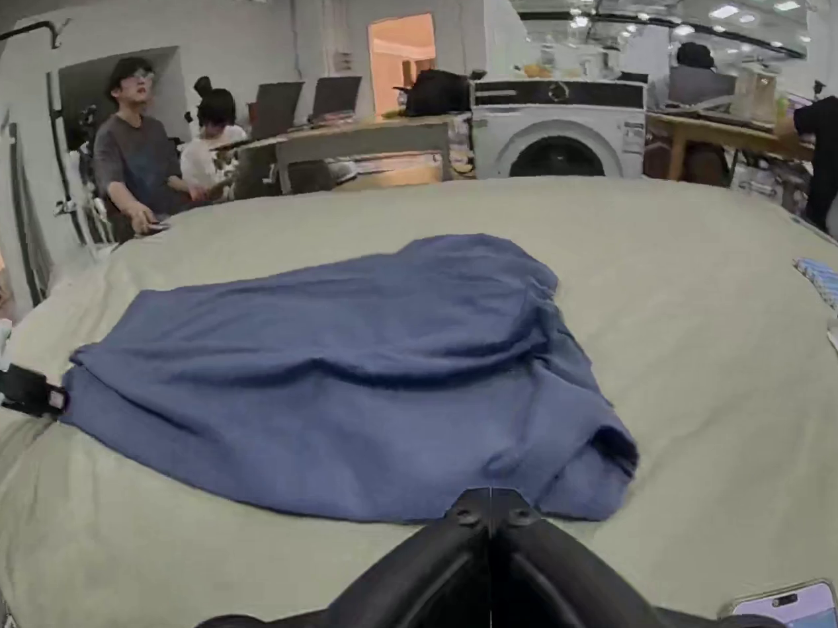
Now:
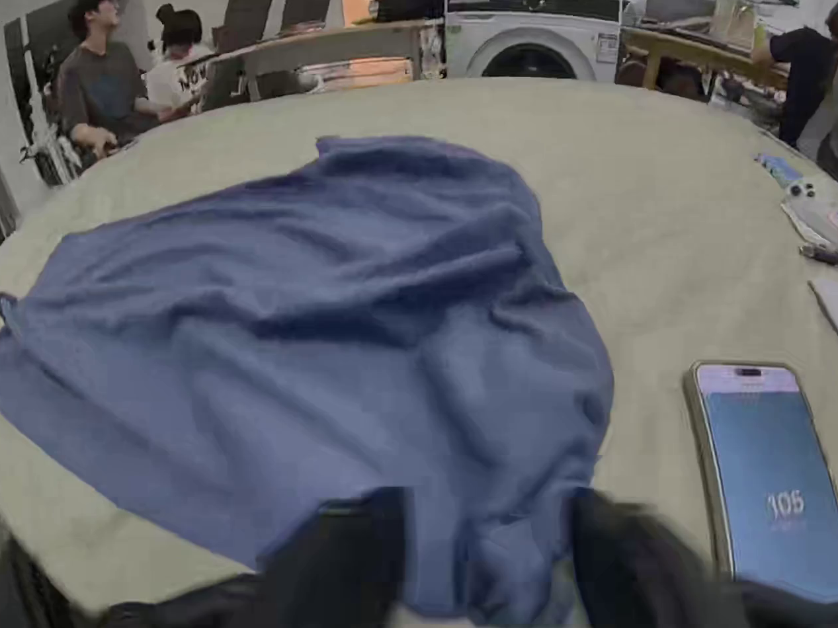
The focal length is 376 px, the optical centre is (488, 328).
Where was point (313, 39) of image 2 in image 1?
[344, 133]
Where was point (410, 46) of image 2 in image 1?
[439, 139]
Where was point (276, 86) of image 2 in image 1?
[307, 175]
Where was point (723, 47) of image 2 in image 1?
[747, 125]
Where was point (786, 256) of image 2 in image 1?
[834, 408]
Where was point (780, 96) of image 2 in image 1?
[806, 168]
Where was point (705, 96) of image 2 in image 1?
[729, 172]
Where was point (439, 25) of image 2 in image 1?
[467, 119]
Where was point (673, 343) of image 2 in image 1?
[714, 569]
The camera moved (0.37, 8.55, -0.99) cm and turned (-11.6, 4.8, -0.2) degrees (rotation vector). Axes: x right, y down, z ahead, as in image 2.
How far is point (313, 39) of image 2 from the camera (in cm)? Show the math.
In image 1: (344, 133)
Lens distortion: too large to triangulate
Depth by eye: about 89.2 cm
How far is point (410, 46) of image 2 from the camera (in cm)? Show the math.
In image 1: (439, 139)
Lens distortion: too large to triangulate
Depth by eye: about 98.7 cm
